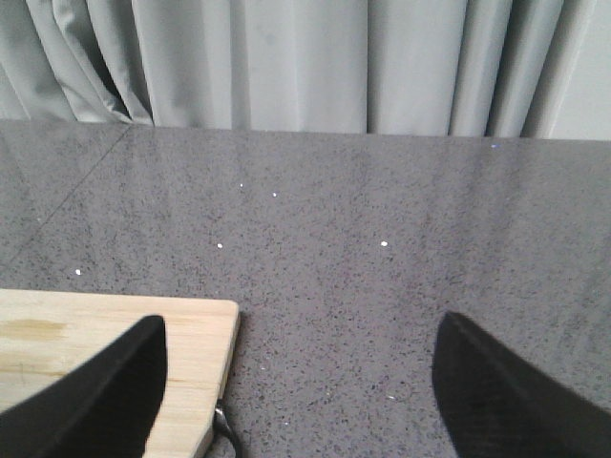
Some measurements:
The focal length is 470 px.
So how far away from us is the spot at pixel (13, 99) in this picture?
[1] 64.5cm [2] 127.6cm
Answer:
[1] 64.5cm
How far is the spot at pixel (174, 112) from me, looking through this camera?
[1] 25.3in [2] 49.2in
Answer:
[1] 25.3in
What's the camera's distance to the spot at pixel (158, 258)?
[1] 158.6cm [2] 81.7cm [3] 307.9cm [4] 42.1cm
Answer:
[4] 42.1cm
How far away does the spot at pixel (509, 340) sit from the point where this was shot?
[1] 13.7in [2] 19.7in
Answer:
[1] 13.7in
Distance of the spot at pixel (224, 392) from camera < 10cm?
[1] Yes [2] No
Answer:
[2] No
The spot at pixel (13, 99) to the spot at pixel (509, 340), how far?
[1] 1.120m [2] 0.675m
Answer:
[2] 0.675m
